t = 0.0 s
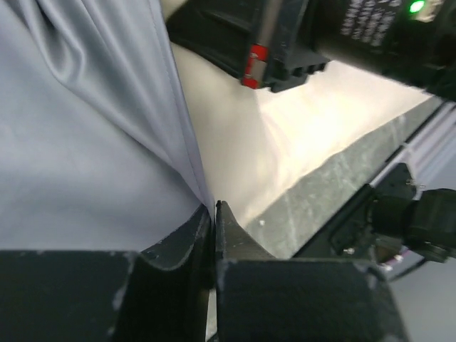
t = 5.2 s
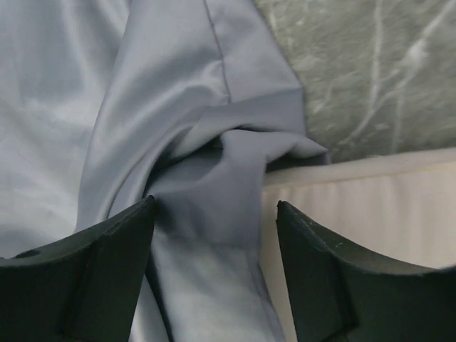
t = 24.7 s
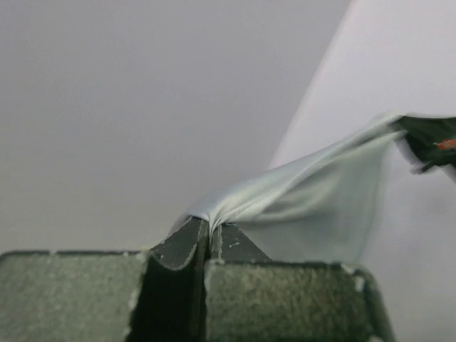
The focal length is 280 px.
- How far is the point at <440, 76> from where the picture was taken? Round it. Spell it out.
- Sixty-three centimetres
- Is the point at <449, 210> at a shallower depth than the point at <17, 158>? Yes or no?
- No
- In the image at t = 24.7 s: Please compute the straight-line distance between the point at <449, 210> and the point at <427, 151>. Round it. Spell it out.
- Thirty-eight centimetres
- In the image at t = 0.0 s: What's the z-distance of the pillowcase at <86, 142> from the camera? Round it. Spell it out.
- Twenty centimetres
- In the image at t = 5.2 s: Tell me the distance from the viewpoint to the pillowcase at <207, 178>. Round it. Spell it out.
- Fifteen centimetres
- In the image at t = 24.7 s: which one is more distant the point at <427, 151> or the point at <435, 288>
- The point at <435, 288>
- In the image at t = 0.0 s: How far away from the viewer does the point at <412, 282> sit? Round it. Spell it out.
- Fifty-two centimetres
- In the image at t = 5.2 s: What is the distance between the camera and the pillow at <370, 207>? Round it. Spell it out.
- Fifteen centimetres
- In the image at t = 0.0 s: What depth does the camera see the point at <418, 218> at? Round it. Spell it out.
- Thirty-six centimetres
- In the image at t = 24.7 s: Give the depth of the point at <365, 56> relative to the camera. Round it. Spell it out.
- Seventy-three centimetres
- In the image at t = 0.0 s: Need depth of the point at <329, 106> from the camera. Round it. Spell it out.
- Thirty centimetres
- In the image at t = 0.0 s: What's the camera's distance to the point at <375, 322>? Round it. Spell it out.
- Three centimetres
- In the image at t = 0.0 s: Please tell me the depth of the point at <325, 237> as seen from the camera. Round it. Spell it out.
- Forty-two centimetres
